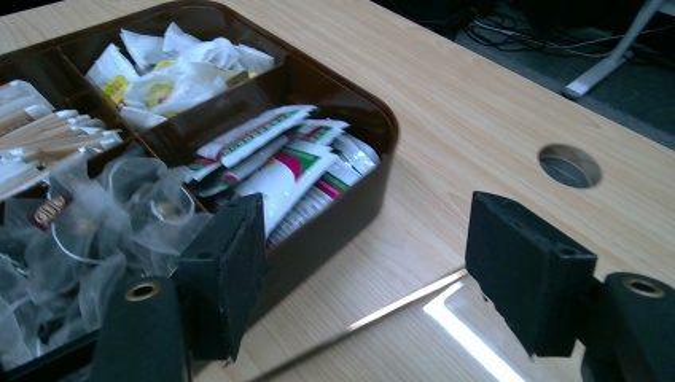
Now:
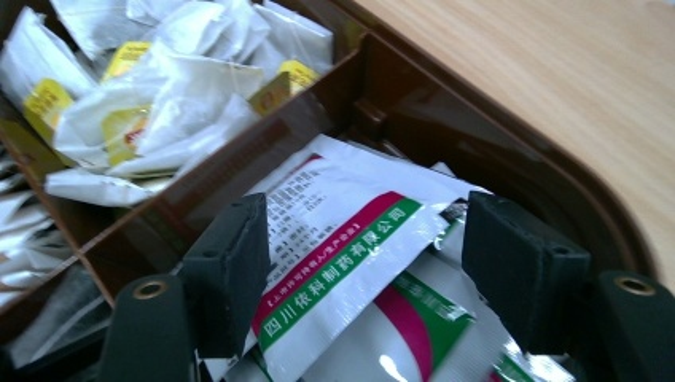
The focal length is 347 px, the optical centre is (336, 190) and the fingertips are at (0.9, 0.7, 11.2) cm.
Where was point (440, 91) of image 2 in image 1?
[328, 81]
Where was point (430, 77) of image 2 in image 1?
[320, 72]
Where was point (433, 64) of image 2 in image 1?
[320, 66]
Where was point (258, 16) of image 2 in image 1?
[234, 50]
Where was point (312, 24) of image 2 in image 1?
[263, 54]
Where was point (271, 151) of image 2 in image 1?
[238, 116]
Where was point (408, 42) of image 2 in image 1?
[308, 57]
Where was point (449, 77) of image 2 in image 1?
[328, 71]
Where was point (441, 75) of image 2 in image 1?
[325, 71]
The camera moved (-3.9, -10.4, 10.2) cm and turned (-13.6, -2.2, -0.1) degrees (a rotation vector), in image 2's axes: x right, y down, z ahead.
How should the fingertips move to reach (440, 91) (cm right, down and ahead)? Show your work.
Match in image 1: (328, 81)
Lens distortion: small
Corrected for the turn = (328, 81) rotated by (13.6, 2.2, 0.1) degrees = (342, -19)
Parallax in y = -19 - 91 = -110 px
Pixels from centre = -19 - 190 = -209 px
Depth = (focal length × move down - pixels from centre × move ahead) / parallax = (347 × (-10.4) - (-209) × 10.2) / (-110) = (-3608.8 - (-2131.8)) / (-110) = -1477 / (-110) = 13.4 cm
Right of the camera = (x - centre x) × depth / focal length = (440 - 336) × 13.4 / 347 = 4.0 cm
Down from the camera = (y - centre y) × depth / focal length = (91 - 190) × 13.4 / 347 = -3.8 cm
Offset = (right, down, depth) - fingertips = (4.0, -3.8, 13.4) - (0.9, 0.7, 11.2) = (3.1, -4.5, 2.2) cm
Would the fingertips close on that exact spot? no
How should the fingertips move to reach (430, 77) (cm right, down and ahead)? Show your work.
Match in image 1: (320, 72)
Lens distortion: small
Corrected for the turn = (320, 72) rotated by (13.6, 2.2, 0.1) degrees = (333, -30)
Parallax in y = -30 - 77 = -107 px
Pixels from centre = -30 - 190 = -220 px
Depth = (focal length × move down - pixels from centre × move ahead) / parallax = (347 × (-10.4) - (-220) × 10.2) / (-107) = (-3608.8 - (-2244)) / (-107) = -1364.8 / (-107) = 12.8 cm
Right of the camera = (x - centre x) × depth / focal length = (430 - 336) × 12.8 / 347 = 3.5 cm
Down from the camera = (y - centre y) × depth / focal length = (77 - 190) × 12.8 / 347 = -4.2 cm
Offset = (right, down, depth) - fingertips = (3.5, -4.2, 12.8) - (0.9, 0.7, 11.2) = (2.6, -4.9, 1.6) cm
Would the fingertips close on that exact spot? no
